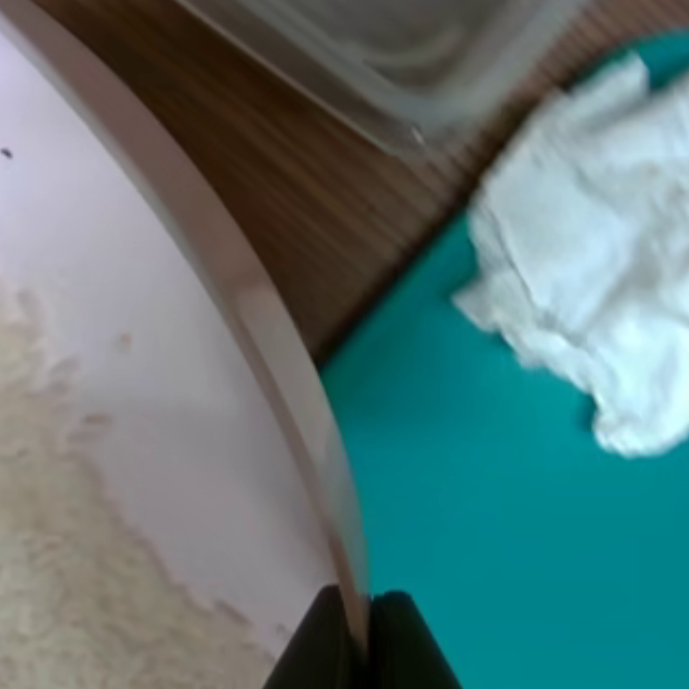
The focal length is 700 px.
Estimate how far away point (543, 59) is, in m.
0.240
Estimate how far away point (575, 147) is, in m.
0.222
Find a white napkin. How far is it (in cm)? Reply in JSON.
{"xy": [625, 288], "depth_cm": 23.4}
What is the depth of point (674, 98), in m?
0.217
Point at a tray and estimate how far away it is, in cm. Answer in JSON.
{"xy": [595, 577], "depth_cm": 27.7}
